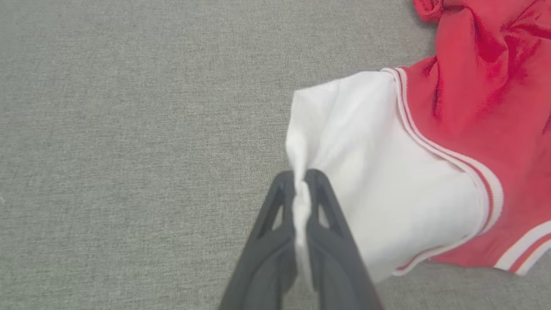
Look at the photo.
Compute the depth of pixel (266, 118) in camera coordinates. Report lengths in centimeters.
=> 25.3 cm
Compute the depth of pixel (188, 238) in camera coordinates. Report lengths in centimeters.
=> 20.7 cm
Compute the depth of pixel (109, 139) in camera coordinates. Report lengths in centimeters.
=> 24.6 cm
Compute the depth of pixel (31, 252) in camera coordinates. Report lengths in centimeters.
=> 20.7 cm
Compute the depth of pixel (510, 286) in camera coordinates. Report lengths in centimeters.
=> 19.0 cm
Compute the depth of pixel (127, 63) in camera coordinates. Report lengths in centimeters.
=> 28.7 cm
